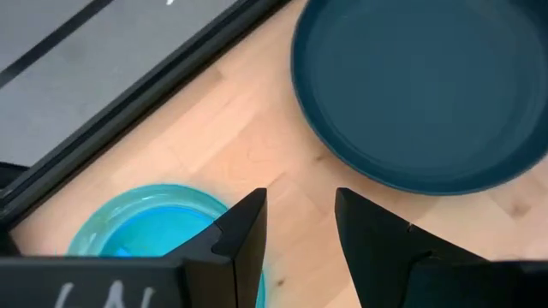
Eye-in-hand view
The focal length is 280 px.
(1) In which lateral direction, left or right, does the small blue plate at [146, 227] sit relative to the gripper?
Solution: left
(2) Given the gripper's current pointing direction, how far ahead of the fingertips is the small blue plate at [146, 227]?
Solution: 3.5 in
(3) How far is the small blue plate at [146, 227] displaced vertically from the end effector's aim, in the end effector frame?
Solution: 2.8 in down
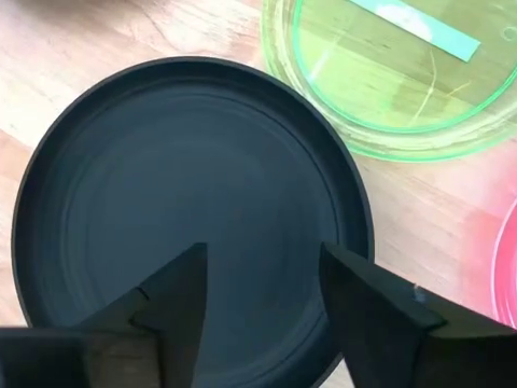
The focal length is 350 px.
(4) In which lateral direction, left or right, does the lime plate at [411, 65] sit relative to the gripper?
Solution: right
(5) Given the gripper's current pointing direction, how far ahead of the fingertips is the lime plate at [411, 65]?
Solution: 4.0 in
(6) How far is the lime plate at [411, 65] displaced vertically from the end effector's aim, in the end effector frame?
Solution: 2.2 in up
